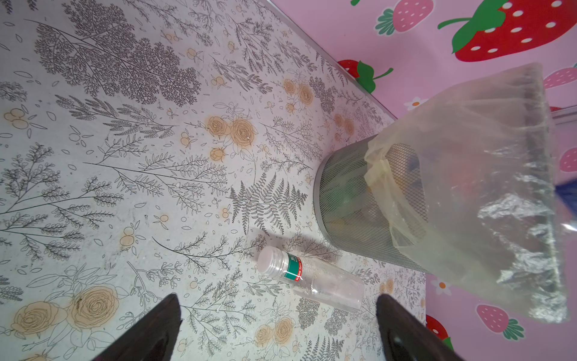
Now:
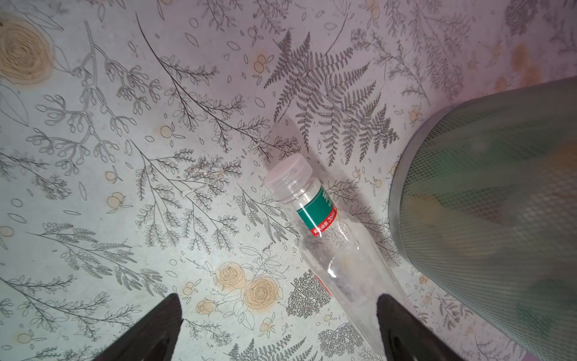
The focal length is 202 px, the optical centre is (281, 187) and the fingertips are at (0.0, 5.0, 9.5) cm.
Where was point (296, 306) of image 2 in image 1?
[304, 321]
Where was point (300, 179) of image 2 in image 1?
[278, 259]
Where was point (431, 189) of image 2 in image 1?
[335, 217]
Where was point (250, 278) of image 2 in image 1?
[274, 326]
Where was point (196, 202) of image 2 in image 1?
[226, 309]
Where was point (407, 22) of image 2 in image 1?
[282, 142]
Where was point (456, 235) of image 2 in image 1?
[354, 235]
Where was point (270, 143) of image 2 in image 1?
[249, 247]
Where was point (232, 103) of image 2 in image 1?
[220, 242]
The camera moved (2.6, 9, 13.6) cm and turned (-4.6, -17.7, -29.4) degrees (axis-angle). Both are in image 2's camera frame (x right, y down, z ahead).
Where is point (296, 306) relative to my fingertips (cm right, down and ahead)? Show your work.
In image 1: (304, 321)
Lens distortion: small
Without the rotation = (304, 321) rotated by (4.6, 17.7, 29.4) degrees = (299, 313)
Parallax in y = 313 − 306 = 7 px, too small to triangulate
Estimated depth ≈ 23.7 cm
Right of the camera ≈ 1.7 cm
Down from the camera ≈ 13.0 cm
From the fingertips = (right, down, depth) − fingertips = (1.7, 13.0, 23.7) − (0.0, 5.0, 9.5) = (1.7, 8.0, 14.2) cm
Between the fingers? no
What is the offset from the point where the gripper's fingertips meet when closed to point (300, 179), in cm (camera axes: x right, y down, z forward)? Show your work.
In image 1: (278, 259)
Lens distortion: small, but non-square pixels can throw off triangulation
Estimated depth ≈ 15.8 cm
Right of the camera = (x − centre x) × depth / focal length = (300 − 281) × 15.8 / 202 = 1.5 cm
Down from the camera = (y − centre y) × depth / focal length = (179 − 187) × 15.8 / 202 = -0.6 cm
From the fingertips = (right, down, depth) − fingertips = (1.5, -0.6, 15.8) − (0.0, 5.0, 9.5) = (1.5, -5.6, 6.3) cm
Between the fingers? no
